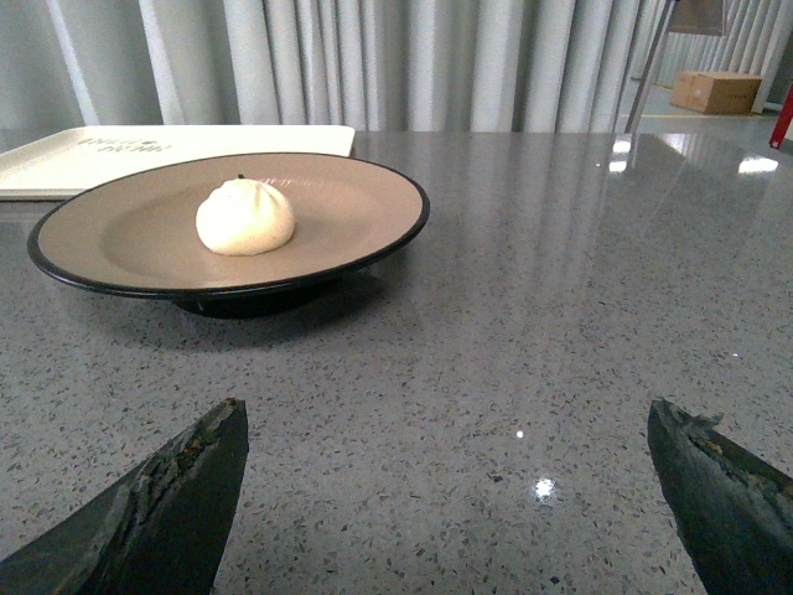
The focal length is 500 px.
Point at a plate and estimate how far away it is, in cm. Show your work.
Pixel: (122, 238)
Endpoints: (46, 273), (416, 183)
Size in pixels = sqrt((416 - 46)^2 + (273 - 183)^2) = 381 px
Real size ≈ 21.5 cm
Distance from the camera = focal length * real size / size in pixels = 500 * 21.5 / 381 = 28.2 cm
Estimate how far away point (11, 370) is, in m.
0.242
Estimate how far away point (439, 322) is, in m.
0.278
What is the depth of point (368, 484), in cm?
18.4
